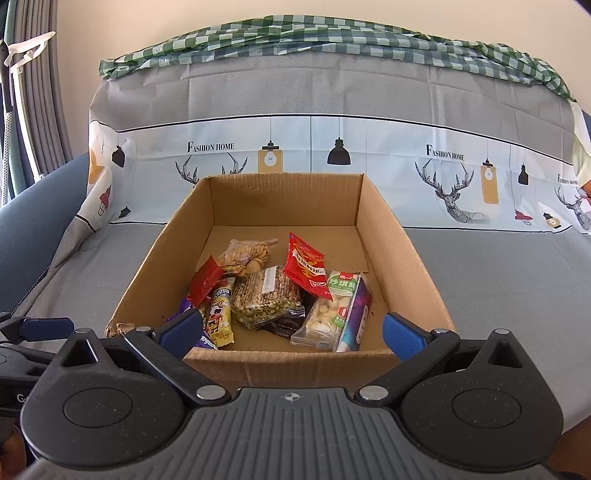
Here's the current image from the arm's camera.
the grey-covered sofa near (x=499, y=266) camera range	43 cm.
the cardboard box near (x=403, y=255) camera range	29 cm.
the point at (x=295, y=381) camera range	18 cm.
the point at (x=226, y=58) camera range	56 cm.
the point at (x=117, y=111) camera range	59 cm.
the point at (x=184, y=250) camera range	37 cm.
